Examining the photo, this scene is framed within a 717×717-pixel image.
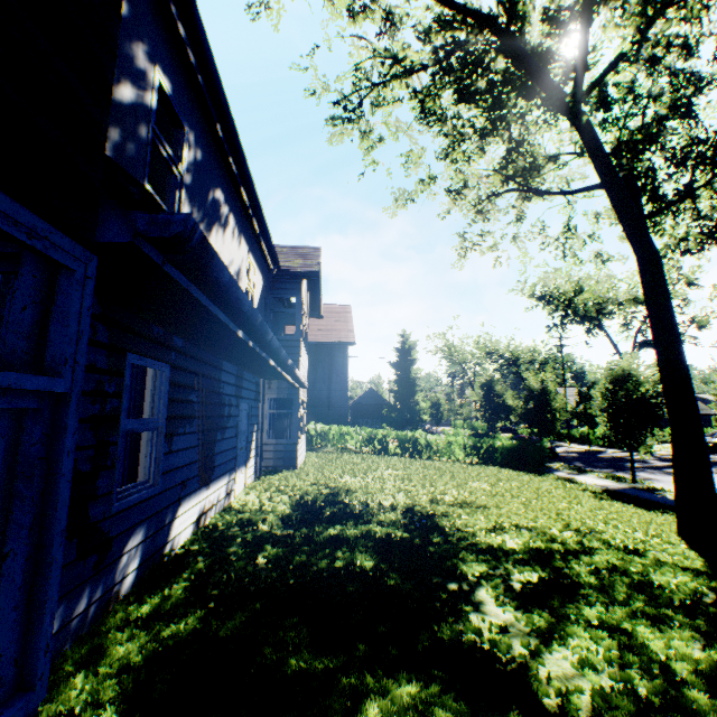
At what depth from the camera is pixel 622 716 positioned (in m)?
2.52

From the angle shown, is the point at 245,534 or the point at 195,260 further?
the point at 245,534

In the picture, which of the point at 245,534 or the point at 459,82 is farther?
the point at 459,82

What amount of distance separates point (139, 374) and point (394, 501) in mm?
6789

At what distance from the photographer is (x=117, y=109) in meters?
3.52

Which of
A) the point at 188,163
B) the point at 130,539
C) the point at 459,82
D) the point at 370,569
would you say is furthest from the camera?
the point at 459,82

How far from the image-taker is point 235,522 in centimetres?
625

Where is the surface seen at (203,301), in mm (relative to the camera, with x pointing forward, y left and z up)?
(2684, 1161, 424)

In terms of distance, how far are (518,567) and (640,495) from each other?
13.7 metres

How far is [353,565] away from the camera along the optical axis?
4.80 m

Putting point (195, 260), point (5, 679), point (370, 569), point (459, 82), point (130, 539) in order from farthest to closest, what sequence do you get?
point (459, 82), point (370, 569), point (130, 539), point (195, 260), point (5, 679)

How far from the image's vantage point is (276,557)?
4.61 metres

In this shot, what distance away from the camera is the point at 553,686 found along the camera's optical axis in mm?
2822

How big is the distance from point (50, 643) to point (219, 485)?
6196 mm

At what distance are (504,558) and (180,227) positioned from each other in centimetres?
603

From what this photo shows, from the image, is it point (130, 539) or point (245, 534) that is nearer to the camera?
point (130, 539)

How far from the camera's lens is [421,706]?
2.51 m

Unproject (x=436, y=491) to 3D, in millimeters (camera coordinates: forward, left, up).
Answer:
(10617, -2306, -3932)

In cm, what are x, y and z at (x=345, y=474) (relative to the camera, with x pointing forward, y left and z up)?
(1212, 44, -392)

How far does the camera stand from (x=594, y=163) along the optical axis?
32.6 ft

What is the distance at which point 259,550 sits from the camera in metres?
4.96

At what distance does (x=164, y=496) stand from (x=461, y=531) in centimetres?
510

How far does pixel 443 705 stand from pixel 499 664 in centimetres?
74
